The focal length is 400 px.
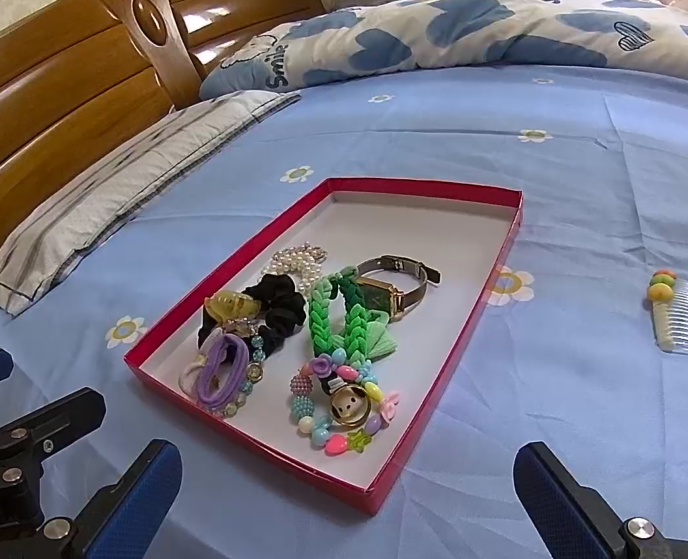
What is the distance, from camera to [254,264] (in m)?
0.360

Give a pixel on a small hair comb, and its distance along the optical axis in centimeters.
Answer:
(679, 314), 20.2 centimeters

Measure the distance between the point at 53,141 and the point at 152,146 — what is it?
0.372 m

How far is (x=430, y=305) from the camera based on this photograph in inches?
10.80

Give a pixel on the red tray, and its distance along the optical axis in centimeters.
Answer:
(423, 249), 32.8 centimeters

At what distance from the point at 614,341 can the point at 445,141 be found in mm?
366

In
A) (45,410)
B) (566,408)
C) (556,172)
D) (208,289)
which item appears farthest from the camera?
(556,172)

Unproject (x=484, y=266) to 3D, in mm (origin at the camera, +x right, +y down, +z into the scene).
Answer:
(107, -11, 294)

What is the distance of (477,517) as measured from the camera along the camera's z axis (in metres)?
0.151

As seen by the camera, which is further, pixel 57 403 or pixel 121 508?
pixel 57 403

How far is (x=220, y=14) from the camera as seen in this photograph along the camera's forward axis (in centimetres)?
113.7

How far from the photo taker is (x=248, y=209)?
18.92 inches

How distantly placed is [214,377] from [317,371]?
0.080m

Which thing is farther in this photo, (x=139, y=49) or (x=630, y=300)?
(x=139, y=49)

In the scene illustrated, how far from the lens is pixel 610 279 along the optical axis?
0.824ft

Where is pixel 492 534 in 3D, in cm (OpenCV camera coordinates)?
(6.6, 11.1, 14.2)

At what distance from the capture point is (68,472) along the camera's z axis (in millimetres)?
219

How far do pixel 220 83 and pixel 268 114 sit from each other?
0.272 m

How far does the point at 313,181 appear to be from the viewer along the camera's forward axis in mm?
497
